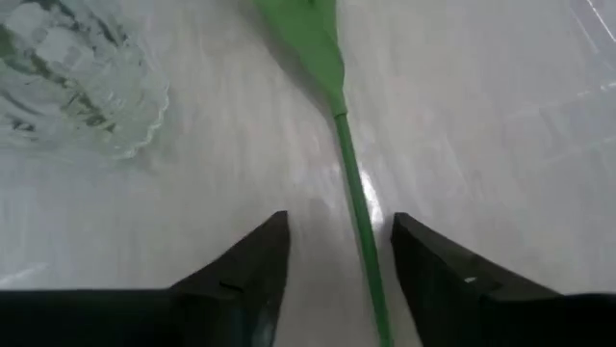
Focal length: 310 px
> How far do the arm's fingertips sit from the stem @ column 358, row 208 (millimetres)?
The stem @ column 358, row 208 is 18 millimetres away.
